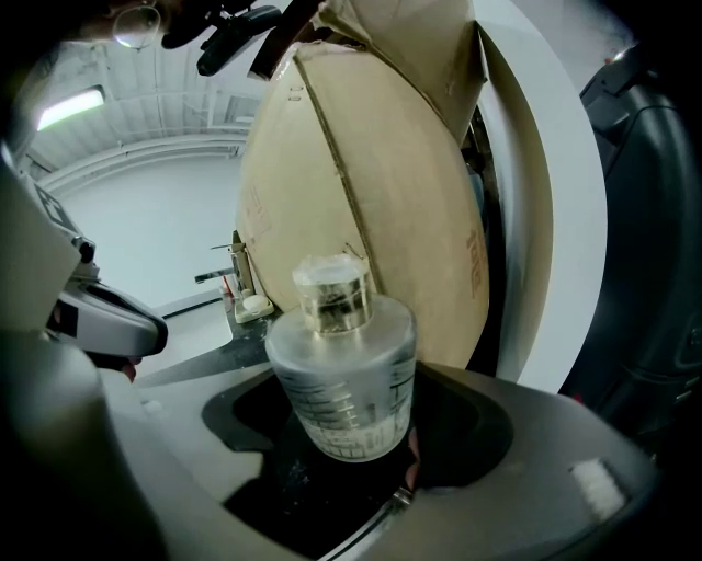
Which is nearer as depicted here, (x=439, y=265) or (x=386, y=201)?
(x=386, y=201)

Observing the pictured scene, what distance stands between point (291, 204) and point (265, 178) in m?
0.05

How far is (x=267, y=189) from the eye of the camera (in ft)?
0.49

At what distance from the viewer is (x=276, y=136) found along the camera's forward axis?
0.326 ft

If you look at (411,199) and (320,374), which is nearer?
(320,374)

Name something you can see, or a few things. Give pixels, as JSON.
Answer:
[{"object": "bottle", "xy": [341, 363]}]

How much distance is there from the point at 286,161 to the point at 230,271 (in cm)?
40.6

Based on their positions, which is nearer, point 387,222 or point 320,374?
point 320,374

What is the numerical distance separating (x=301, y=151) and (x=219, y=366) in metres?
0.27

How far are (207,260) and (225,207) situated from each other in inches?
30.82

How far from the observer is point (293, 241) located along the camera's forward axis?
0.15 m

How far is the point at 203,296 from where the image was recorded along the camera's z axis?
599 mm

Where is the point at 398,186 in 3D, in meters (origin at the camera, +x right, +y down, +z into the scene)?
(0.030, -0.058, 0.095)

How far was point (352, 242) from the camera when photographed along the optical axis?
101 mm

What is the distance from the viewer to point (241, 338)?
9.94 inches

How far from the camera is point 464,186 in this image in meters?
0.19

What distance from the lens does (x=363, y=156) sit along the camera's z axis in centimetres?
8.3

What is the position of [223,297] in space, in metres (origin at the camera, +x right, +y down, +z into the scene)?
(-0.511, 0.075, 0.565)
